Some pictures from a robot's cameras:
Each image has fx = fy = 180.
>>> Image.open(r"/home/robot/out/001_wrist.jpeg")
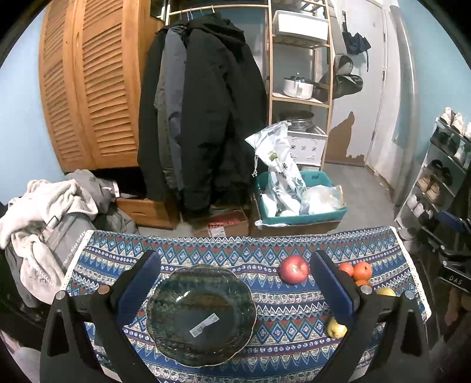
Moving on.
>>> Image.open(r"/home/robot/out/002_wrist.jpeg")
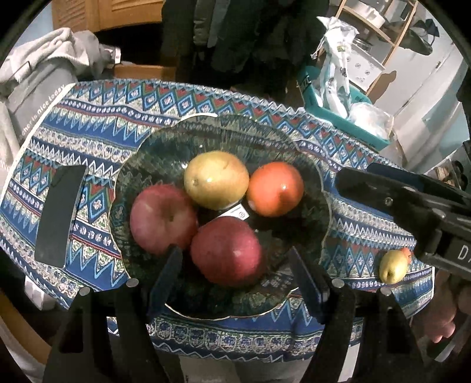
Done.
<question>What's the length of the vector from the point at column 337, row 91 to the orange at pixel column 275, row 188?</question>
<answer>Taking depth into account, the point at column 337, row 91 and the orange at pixel column 275, row 188 are 49.0 centimeters apart.</answer>
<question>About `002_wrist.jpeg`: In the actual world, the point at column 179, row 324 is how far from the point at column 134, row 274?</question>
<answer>Taking depth into account, the point at column 179, row 324 and the point at column 134, row 274 are 7.1 centimeters apart.</answer>
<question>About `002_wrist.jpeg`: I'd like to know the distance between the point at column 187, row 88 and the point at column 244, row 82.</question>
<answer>Taking depth into account, the point at column 187, row 88 and the point at column 244, row 82 are 50.7 centimeters apart.</answer>
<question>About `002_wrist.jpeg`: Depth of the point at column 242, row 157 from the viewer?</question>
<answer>The point at column 242, row 157 lies at roughly 23.6 centimeters from the camera.</answer>
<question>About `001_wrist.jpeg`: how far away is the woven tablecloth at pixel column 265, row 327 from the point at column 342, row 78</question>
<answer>The Euclidean distance from the point at column 342, row 78 to the woven tablecloth at pixel column 265, row 327 measures 99.0 centimeters.</answer>
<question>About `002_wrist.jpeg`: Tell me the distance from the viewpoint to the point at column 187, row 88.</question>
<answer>Along the camera's viewing axis, the point at column 187, row 88 is 27.5 centimeters out.</answer>
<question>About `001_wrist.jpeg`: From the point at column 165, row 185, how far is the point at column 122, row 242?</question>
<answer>distance from the point at column 165, row 185 to the point at column 122, row 242 is roughly 28.8 centimeters</answer>
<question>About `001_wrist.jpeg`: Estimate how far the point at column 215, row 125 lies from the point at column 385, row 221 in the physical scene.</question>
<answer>The point at column 215, row 125 lies at a distance from the point at column 385, row 221 of about 134.7 centimeters.</answer>
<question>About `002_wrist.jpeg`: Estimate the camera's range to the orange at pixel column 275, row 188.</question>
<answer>The camera sees the orange at pixel column 275, row 188 at a depth of 17.9 centimeters.</answer>
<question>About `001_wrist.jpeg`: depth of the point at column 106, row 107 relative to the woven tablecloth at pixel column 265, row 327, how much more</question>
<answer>The depth gap between the woven tablecloth at pixel column 265, row 327 and the farther point at column 106, row 107 is 23.8 centimeters.</answer>
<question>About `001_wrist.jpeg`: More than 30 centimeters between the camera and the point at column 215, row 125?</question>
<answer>Yes</answer>
